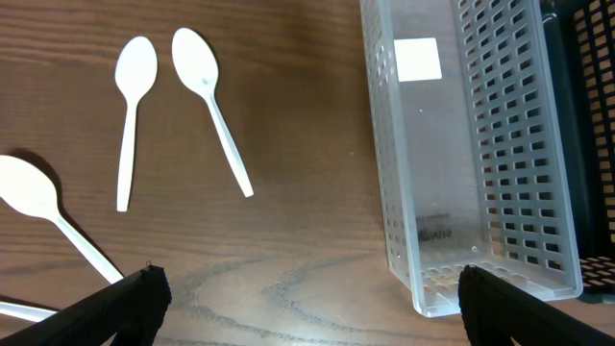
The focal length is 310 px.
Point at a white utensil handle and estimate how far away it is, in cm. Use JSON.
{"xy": [127, 154], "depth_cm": 29.3}
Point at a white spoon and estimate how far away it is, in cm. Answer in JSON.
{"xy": [195, 62], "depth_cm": 30.3}
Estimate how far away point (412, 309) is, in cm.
30.8
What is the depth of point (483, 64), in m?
0.302
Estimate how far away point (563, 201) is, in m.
0.228
